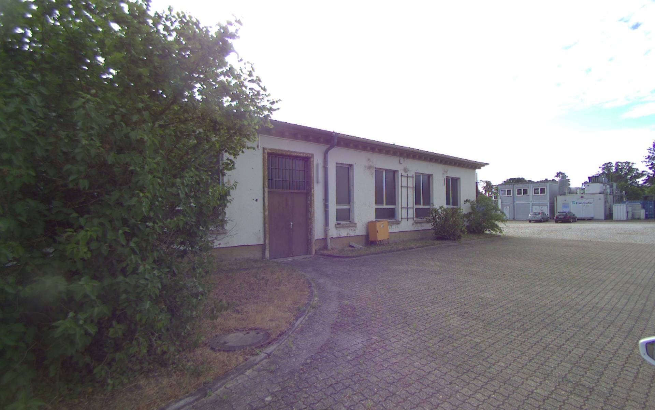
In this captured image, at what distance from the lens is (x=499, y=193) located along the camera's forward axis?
56.9m

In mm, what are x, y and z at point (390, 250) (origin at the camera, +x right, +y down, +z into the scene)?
(2198, 1511, 12272)

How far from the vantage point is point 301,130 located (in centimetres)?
1102

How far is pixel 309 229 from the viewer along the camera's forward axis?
1166 centimetres

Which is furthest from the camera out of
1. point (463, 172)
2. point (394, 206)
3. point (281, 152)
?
point (463, 172)

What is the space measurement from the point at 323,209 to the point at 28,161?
9.74m

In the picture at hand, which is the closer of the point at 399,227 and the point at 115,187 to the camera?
the point at 115,187

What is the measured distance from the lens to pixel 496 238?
53.4ft

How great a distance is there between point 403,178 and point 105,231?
13.9 metres

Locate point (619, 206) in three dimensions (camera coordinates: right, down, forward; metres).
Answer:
(39.31, -0.16, 45.58)

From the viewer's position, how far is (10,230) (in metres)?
2.68

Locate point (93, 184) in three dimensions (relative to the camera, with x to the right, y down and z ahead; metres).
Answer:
(-2.04, -0.19, 2.89)

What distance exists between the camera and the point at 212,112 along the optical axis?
3942 mm

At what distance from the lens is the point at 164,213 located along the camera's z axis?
158 inches

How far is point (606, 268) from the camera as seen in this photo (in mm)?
8679

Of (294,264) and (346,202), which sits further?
(346,202)

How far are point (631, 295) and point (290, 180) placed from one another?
34.0 ft

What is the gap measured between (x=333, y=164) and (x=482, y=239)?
8249 mm

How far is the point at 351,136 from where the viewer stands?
40.4 feet

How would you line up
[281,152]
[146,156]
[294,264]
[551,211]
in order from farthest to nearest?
1. [551,211]
2. [281,152]
3. [294,264]
4. [146,156]

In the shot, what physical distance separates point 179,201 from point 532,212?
52.4 m

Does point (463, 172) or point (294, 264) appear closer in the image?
point (294, 264)

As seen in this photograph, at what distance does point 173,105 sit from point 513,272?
820 cm
